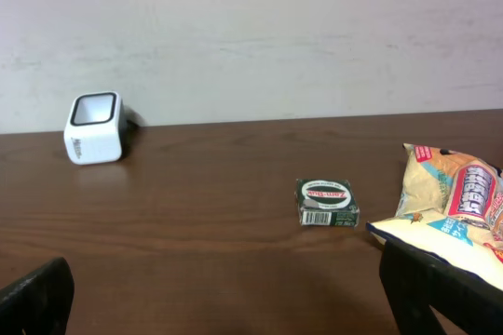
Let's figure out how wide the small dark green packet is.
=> 6.4 cm
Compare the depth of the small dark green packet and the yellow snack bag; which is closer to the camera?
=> the yellow snack bag
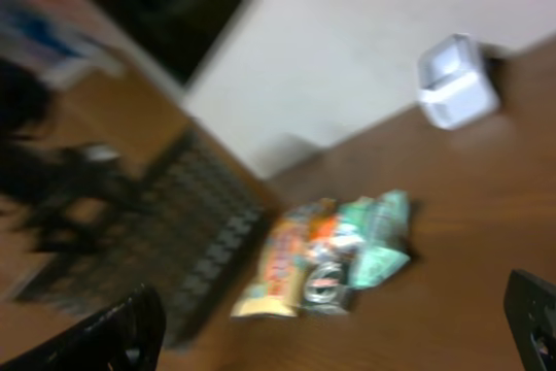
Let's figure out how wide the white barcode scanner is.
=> 9.5 cm
